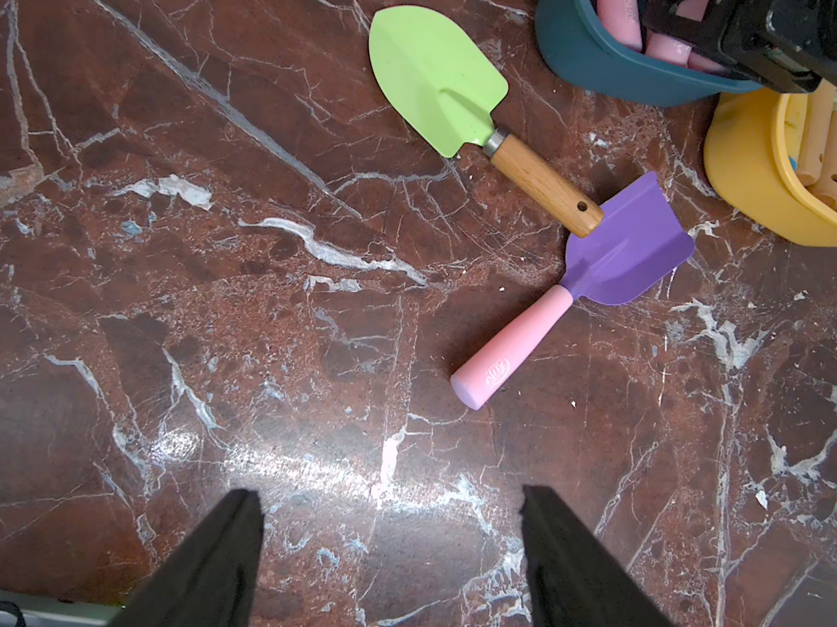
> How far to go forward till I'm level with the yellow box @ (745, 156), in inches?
8.9 inches.
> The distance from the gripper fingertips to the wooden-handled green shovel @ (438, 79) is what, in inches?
10.1 inches.
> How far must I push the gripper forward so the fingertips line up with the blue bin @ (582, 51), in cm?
About 22.8 centimetres.
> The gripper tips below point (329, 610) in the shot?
No.
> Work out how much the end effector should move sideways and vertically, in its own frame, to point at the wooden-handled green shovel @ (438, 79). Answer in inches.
Go 1.3 inches to the right and 2.9 inches up.
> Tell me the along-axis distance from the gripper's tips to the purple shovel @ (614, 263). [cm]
Estimated 21.2 centimetres.
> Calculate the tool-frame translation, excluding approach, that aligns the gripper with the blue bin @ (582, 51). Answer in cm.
The in-plane displacement from the gripper axis to the blue bin @ (582, 51) amounts to 12.1 centimetres to the right and 8.9 centimetres up.
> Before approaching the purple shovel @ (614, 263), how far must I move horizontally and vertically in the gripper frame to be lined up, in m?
To line the gripper up with the purple shovel @ (614, 263) in its own frame, it should move 0.166 metres to the right and 0.041 metres down.
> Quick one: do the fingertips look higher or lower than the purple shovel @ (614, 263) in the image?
The fingertips are lower in the image.
